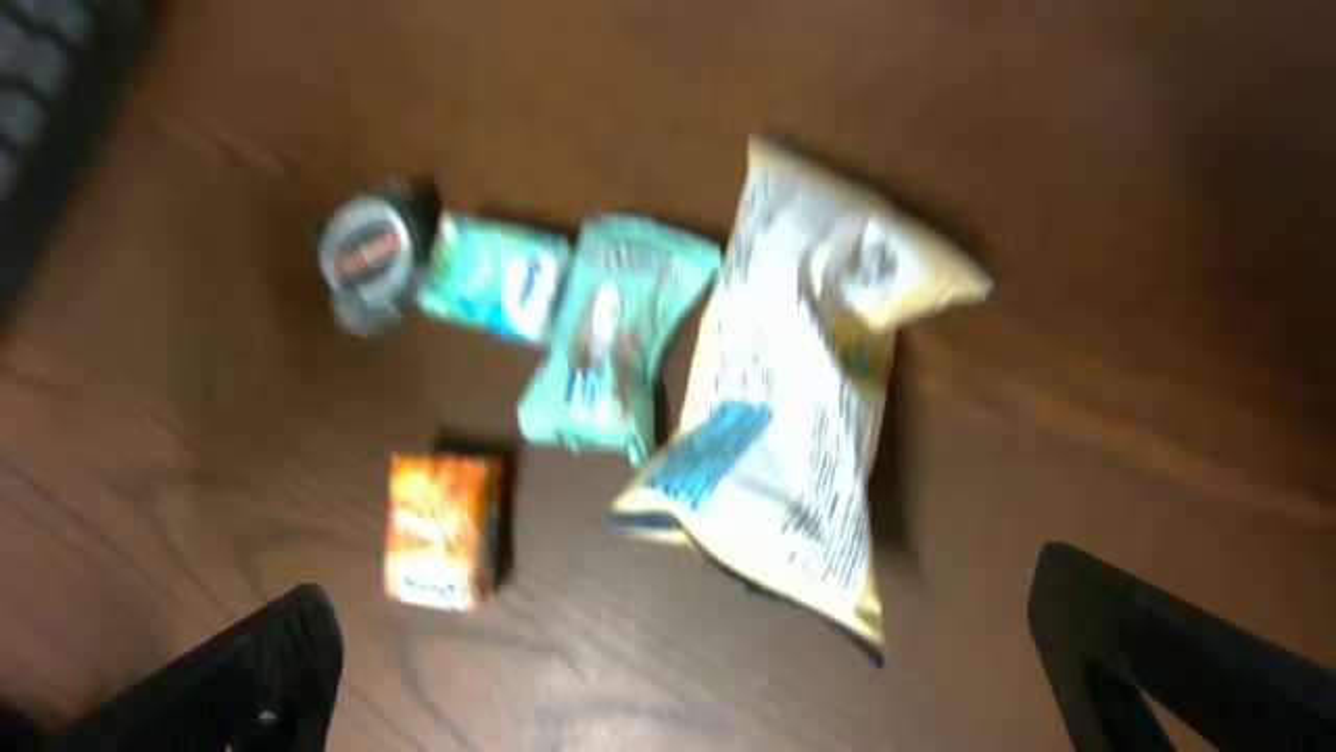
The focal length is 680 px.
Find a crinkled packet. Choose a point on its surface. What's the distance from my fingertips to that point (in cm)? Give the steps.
Where the fingertips would meet: at (660, 622), depth ≈ 9.5 cm
Crinkled packet: at (748, 491), depth ≈ 27.1 cm
Ahead = object depth − fingertip depth = 27.1 − 9.5 = 17.6 cm
Right of the fingertips ≈ 3.5 cm
Down from the fingertips ≈ 1.3 cm
Distance = √(ahead² + right² + down²) = √(17.6² + 3.5² + 1.3²) = 18.0 cm
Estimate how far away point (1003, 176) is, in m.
0.324
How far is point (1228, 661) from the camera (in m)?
0.062
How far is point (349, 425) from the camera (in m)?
0.388
